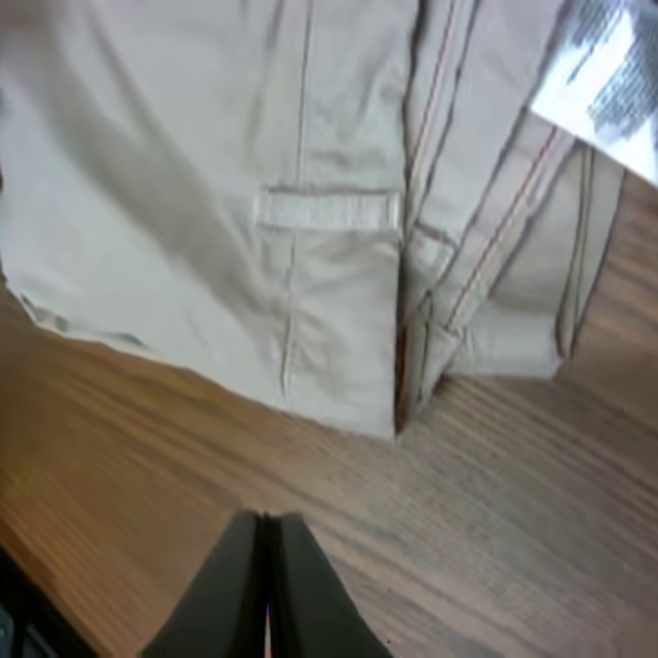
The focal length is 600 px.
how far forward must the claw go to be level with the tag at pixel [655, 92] 121 mm
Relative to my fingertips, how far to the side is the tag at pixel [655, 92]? Right by 118 mm
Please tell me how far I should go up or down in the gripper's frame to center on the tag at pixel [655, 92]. Up by 62 mm
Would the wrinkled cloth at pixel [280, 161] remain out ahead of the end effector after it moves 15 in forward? No
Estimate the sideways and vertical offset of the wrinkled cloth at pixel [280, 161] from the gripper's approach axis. Right by 5 mm, then up by 33 mm
